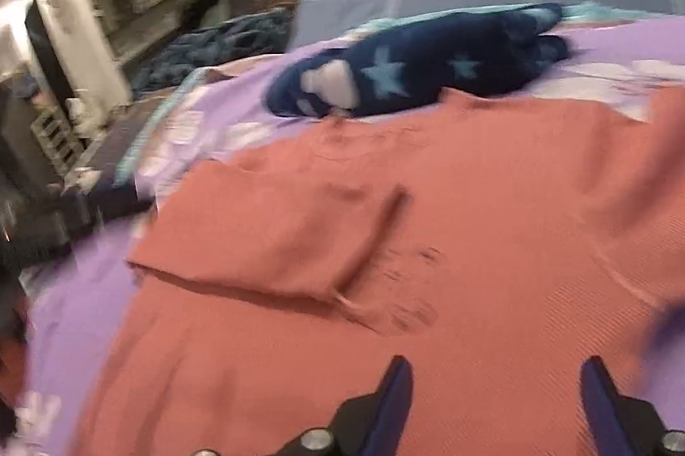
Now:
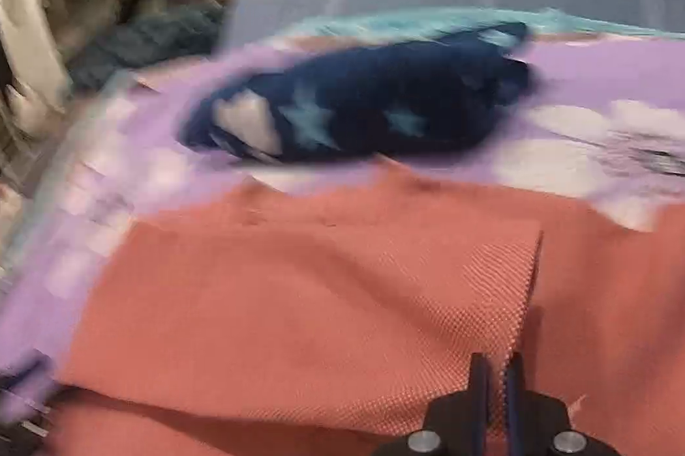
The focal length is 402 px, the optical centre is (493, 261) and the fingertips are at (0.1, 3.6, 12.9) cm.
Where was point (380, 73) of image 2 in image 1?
[442, 32]
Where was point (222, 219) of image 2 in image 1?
[309, 144]
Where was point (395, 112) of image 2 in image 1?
[457, 60]
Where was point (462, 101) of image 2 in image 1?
[510, 51]
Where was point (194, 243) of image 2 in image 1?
[277, 169]
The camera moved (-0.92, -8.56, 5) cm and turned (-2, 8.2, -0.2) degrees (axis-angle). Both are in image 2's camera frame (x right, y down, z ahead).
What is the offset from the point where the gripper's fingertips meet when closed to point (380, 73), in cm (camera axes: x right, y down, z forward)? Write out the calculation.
Match in image 1: (442, 32)
Lens distortion: too large to triangulate
Depth by eye: about 25.5 cm
Right of the camera: about -8.0 cm
Down from the camera: about -13.4 cm
From the fingertips = (right, down, depth) - fingertips = (-8.0, -13.4, 25.5) - (0.1, 3.6, 12.9) = (-8.1, -17.0, 12.6) cm
Between the fingers? no
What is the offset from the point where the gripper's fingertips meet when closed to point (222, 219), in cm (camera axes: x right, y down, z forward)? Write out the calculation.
Match in image 1: (309, 144)
Lens distortion: too large to triangulate
Depth by eye: about 23.6 cm
Right of the camera: about -19.2 cm
Down from the camera: about -2.9 cm
From the fingertips = (right, down, depth) - fingertips = (-19.2, -2.9, 23.6) - (0.1, 3.6, 12.9) = (-19.3, -6.5, 10.7) cm
Between the fingers? no
